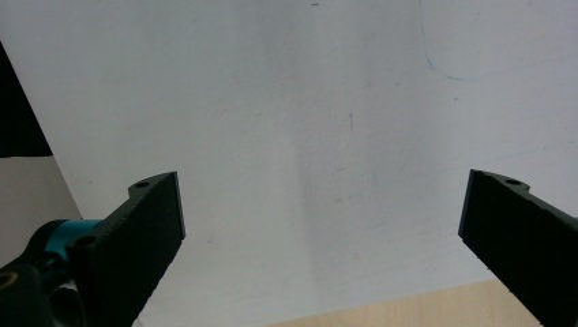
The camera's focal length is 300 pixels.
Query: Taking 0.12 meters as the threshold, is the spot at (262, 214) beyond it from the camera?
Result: Yes.
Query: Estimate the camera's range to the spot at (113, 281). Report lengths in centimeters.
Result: 6.6 centimeters.
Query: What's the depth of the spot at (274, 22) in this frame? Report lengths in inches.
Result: 8.4 inches.
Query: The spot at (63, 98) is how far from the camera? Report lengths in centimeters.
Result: 22.3 centimeters.
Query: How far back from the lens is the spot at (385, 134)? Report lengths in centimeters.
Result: 23.9 centimeters.
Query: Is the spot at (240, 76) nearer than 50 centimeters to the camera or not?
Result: Yes.
